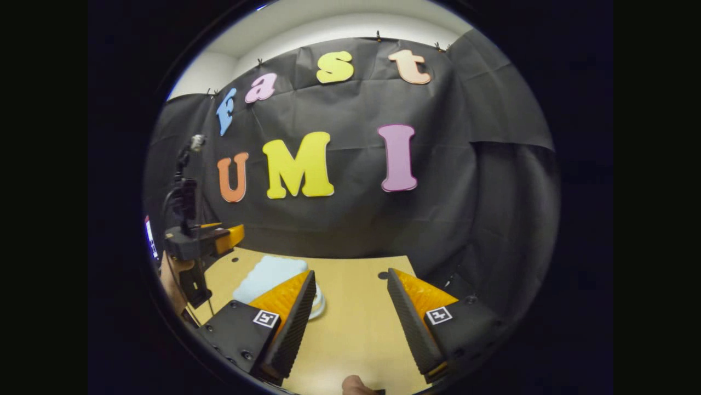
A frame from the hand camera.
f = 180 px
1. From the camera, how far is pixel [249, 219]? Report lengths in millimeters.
around 985 millimeters
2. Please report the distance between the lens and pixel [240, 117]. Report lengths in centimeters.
around 81.7 centimeters
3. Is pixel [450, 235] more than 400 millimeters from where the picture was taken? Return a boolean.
true
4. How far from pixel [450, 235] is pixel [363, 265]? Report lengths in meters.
around 0.514 meters
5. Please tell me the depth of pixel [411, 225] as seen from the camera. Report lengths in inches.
around 34.1 inches
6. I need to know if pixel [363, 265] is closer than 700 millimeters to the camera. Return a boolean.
false
